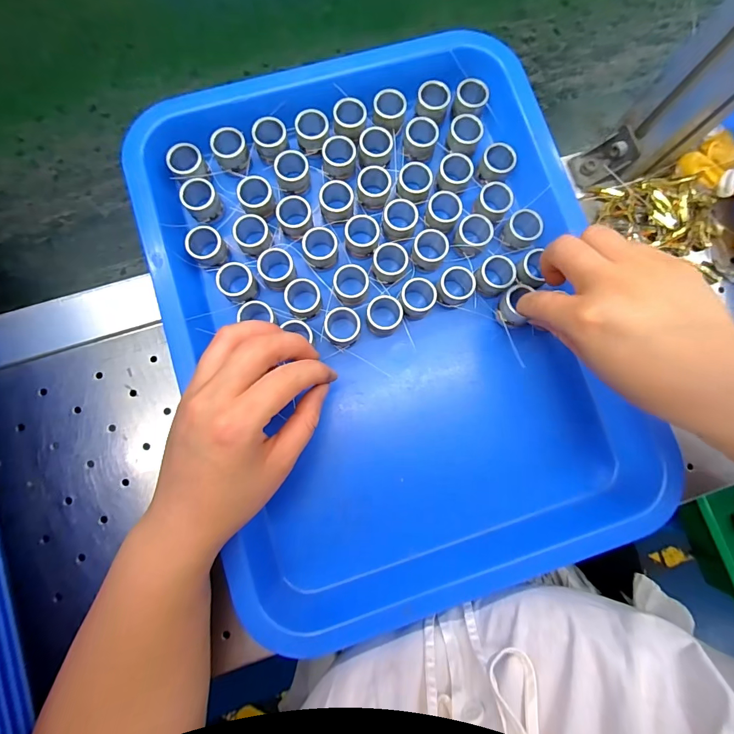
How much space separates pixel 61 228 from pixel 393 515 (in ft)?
1.07

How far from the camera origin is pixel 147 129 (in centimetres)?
26.8

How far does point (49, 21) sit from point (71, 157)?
0.13 metres

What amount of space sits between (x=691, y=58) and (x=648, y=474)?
26.4cm

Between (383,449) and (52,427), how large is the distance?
0.23 metres

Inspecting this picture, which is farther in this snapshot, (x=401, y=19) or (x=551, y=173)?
(x=401, y=19)

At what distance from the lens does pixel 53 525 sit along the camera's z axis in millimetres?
268

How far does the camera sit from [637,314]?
0.20 meters

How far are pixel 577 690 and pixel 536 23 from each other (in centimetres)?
48.9

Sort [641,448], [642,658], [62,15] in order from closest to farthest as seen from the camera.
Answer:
[642,658], [641,448], [62,15]

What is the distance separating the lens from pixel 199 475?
0.19m

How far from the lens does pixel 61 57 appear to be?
1.046 feet

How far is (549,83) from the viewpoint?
0.34 metres

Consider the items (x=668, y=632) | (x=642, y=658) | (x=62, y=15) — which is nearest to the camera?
(x=642, y=658)

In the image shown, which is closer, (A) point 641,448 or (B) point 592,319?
(B) point 592,319

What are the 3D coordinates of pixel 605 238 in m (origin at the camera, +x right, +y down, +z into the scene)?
(0.135, -0.073, 0.222)

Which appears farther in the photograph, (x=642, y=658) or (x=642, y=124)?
(x=642, y=124)

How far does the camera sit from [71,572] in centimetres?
26.9

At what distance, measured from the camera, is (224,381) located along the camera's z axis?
0.20 meters

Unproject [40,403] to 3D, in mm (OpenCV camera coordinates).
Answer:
(-232, 26, 278)

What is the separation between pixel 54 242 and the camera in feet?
0.97

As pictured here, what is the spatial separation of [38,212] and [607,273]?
15.73 inches

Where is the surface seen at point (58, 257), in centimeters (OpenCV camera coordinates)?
(-23.4, -8.3, 29.7)
